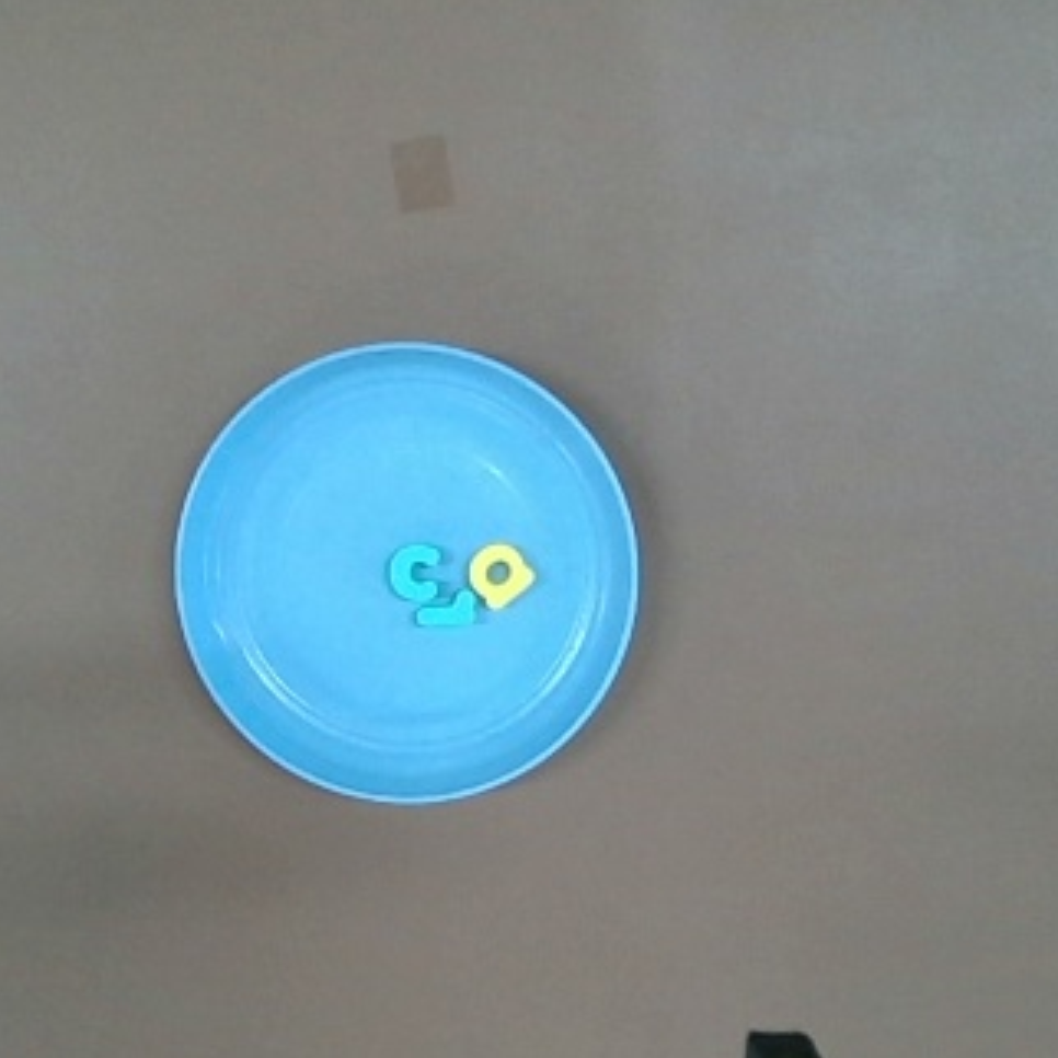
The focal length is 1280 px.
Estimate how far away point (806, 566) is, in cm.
55.6
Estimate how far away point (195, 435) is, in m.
0.56
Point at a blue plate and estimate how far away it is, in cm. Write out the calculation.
Location: (330, 688)
Endpoints: (175, 573), (639, 573)
Size in pixels = 639 - 175 = 464 px
Actual size ≈ 19.7 cm
Depth = focal length * actual size / size in pixels = 1280 * 19.7 / 464 = 54.3 cm
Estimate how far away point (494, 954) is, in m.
0.58
